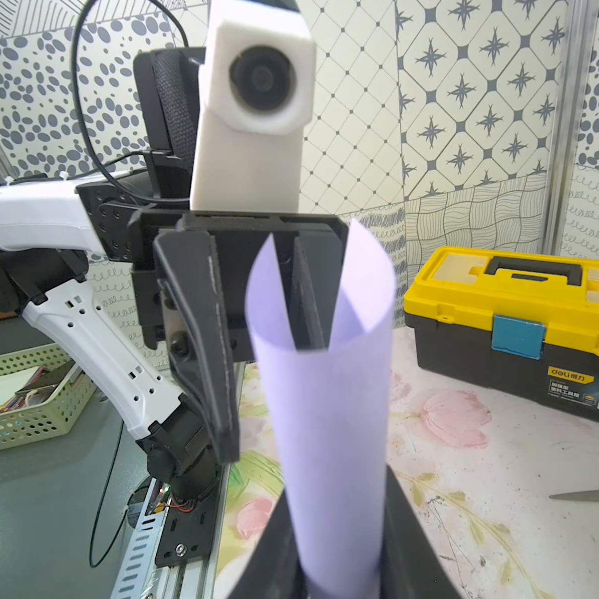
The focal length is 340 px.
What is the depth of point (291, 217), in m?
0.167
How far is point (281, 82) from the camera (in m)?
0.119
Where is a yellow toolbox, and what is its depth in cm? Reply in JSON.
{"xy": [562, 331], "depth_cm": 44.6}
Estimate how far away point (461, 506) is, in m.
0.435
